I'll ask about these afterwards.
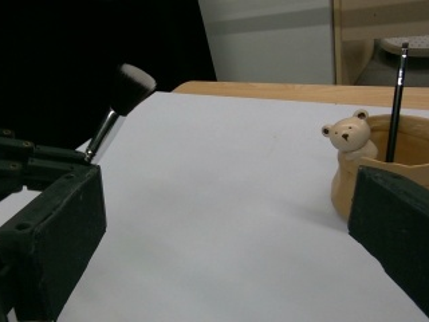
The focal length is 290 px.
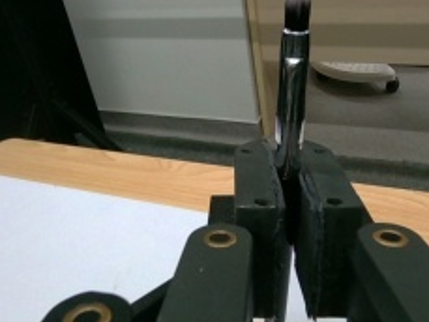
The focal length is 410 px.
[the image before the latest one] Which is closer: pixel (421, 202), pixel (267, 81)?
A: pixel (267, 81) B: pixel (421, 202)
B
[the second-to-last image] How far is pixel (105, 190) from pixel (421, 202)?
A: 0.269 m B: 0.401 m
B
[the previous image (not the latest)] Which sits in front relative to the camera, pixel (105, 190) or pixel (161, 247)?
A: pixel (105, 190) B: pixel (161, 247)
B
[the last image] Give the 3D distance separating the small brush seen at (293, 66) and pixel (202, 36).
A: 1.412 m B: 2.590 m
A
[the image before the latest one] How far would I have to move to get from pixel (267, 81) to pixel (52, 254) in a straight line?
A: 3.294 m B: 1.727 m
B
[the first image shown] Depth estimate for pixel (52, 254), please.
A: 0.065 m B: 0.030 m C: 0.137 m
A
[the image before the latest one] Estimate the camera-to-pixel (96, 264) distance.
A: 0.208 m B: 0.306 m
B
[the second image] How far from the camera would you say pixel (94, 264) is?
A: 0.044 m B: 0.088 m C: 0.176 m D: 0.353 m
D
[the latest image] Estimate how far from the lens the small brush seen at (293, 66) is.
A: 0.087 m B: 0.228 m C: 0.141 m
A
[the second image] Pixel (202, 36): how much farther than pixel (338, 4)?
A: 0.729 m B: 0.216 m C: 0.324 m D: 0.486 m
B
